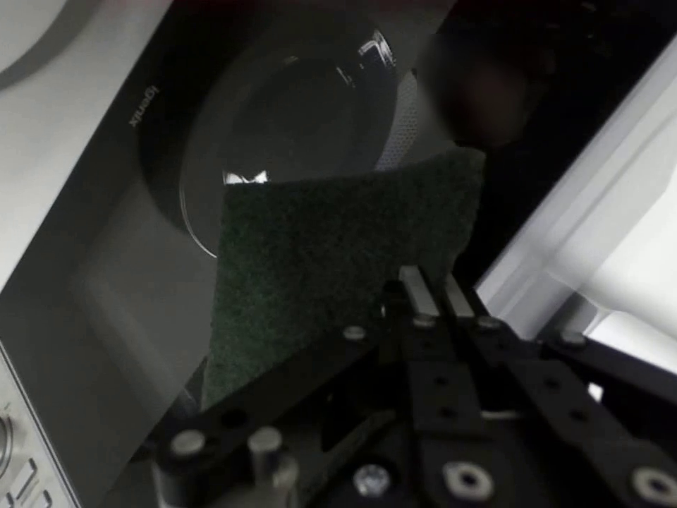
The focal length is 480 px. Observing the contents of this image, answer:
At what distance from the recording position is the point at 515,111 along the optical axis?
17.1 cm

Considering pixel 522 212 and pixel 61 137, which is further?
pixel 61 137

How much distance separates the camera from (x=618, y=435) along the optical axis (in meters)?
0.084

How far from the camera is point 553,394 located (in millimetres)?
94

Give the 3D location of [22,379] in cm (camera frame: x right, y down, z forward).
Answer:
(-19.0, 7.6, 28.1)

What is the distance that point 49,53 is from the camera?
0.259 meters

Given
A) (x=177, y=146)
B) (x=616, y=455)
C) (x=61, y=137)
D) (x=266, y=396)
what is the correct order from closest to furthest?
(x=616, y=455), (x=266, y=396), (x=177, y=146), (x=61, y=137)

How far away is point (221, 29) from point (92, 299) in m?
0.167

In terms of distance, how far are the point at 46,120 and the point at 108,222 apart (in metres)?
0.073

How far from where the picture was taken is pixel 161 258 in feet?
0.821

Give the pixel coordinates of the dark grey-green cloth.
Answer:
(323, 260)

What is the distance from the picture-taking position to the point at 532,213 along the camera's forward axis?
0.165 m

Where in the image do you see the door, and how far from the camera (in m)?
(118,296), 0.259 m

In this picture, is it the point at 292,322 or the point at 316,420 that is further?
the point at 292,322

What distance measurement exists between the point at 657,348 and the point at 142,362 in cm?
38.9

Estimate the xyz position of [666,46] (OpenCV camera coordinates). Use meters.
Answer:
(0.100, -0.063, 0.153)

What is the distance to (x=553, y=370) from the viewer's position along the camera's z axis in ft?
0.337

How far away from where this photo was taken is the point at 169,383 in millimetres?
230

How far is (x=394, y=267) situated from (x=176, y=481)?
0.369 feet
